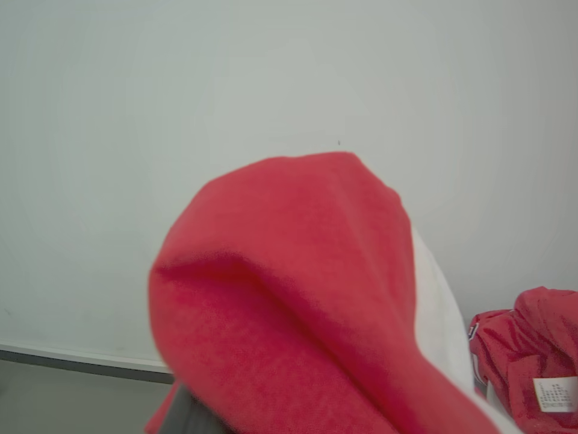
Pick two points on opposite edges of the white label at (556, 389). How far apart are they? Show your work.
Actual size ≈ 2.7 cm
Edges: (556, 377), (558, 412)
Size in pixels = √((558 − 556)² + (412 − 377)²) = 35 px
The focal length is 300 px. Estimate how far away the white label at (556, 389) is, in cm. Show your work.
Depth = focal length × actual size / size in pixels = 300 × 2.7 / 35 = 23.1 cm
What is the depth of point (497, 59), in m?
0.42
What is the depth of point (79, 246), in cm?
68.2
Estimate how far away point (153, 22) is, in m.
0.48
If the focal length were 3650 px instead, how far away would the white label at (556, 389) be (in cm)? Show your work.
Depth = focal length × actual size / size in pixels = 3650 × 2.7 / 35 = 281.6 cm
